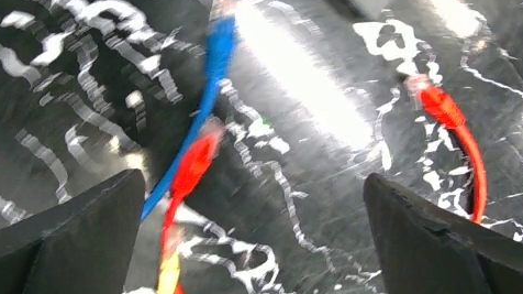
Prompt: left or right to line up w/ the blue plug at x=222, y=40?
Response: left

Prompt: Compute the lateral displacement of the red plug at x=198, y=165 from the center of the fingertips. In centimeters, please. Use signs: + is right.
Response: -3

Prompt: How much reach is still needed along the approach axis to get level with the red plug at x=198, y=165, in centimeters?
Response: 6

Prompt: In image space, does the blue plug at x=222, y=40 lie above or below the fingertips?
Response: above

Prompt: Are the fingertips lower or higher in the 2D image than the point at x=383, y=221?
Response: higher

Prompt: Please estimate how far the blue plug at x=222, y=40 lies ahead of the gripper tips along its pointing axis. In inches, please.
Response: 4

